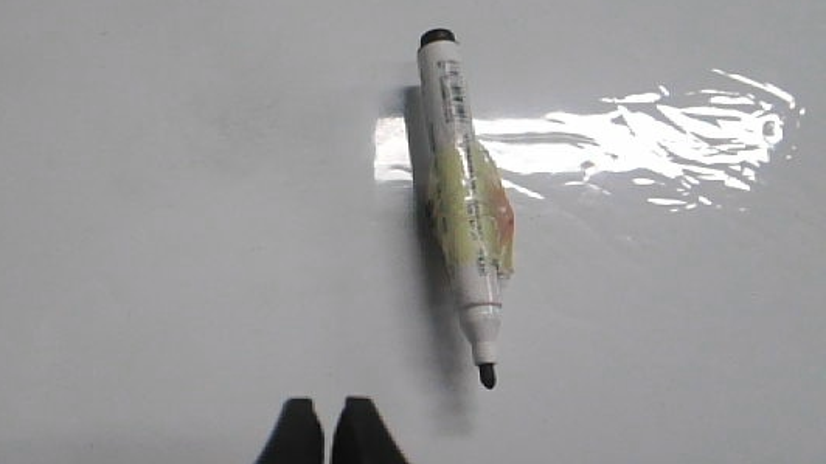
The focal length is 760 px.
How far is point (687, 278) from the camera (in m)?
0.273
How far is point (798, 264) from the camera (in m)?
0.277
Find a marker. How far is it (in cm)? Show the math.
Pixel: (469, 205)
Opposite edges: (431, 217), (507, 195)
Size in pixels = √((507 - 431)² + (217 - 195)²) = 79 px
Physical size ≈ 2.7 cm
Depth = focal length · physical size / size in pixels = 760 · 2.7 / 79 = 26.0 cm
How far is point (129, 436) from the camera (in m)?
0.249
